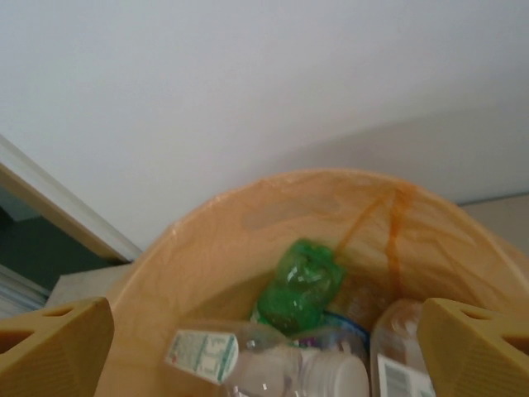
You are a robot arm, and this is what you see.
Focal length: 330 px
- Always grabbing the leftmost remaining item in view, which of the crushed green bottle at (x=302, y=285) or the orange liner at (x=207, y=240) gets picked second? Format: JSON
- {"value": "the crushed green bottle"}
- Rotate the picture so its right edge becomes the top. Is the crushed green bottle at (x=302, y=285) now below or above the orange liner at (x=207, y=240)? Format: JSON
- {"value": "above"}
